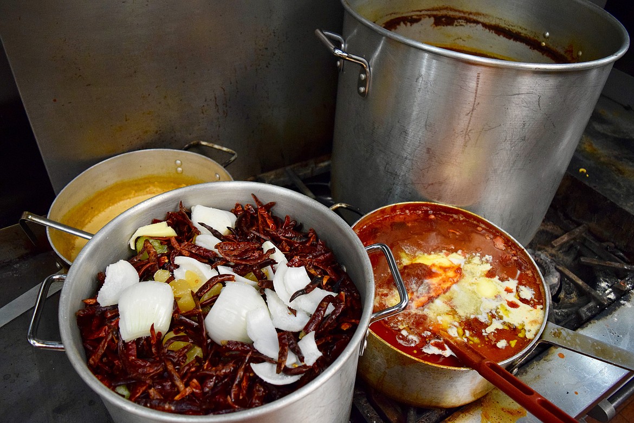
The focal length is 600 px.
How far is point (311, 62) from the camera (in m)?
1.108
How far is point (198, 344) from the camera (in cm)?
62.3
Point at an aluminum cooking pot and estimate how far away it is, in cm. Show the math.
Pixel: (123, 190)
Edge pixels: (28, 234), (224, 146)
Apparent span = √((224 - 28)² + (234 - 146)²) = 215 px
Real span ≈ 34.0 cm
Depth = focal length × real span / apparent span = 600 × 34.0 / 215 = 94.9 cm
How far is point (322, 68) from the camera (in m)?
1.126
